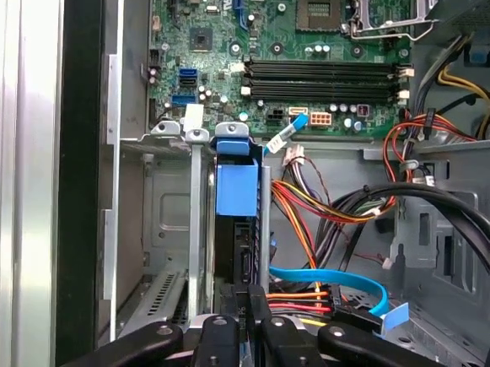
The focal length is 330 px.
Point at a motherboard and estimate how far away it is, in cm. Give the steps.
Position in the image: (250, 44)
Opposite edges: (150, 50), (410, 50)
Apparent size = 410 - 150 = 260 px
Actual size: about 24.2 cm
Distance from the camera = focal length * actual size / apparent size = 330 * 24.2 / 260 = 30.7 cm
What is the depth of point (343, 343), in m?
0.099
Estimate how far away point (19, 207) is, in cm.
33.3
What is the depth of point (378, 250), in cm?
32.4
